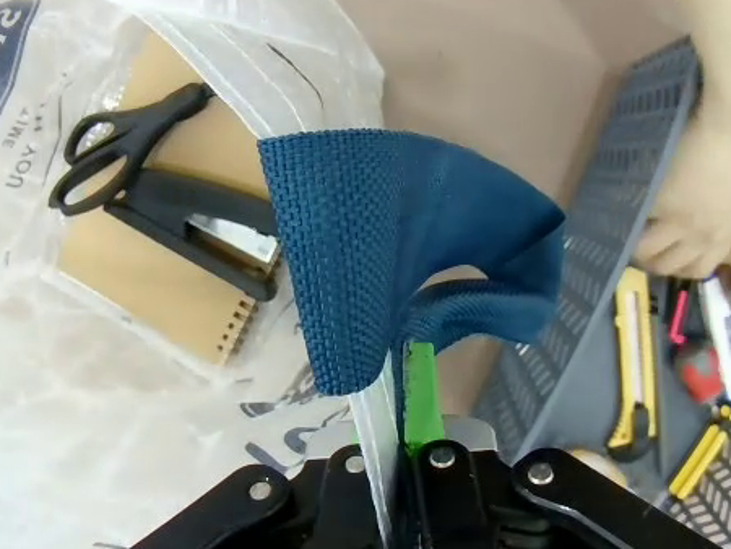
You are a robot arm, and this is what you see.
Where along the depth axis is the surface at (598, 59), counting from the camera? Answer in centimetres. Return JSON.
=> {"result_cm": 35.0}
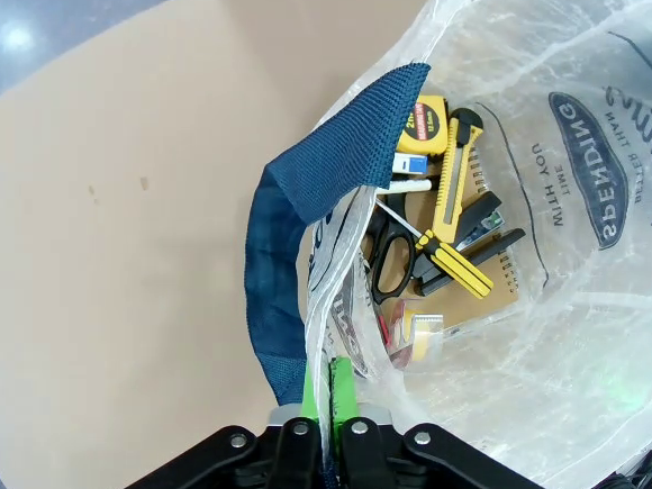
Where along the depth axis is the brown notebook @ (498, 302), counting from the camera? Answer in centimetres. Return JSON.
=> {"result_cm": 37.6}
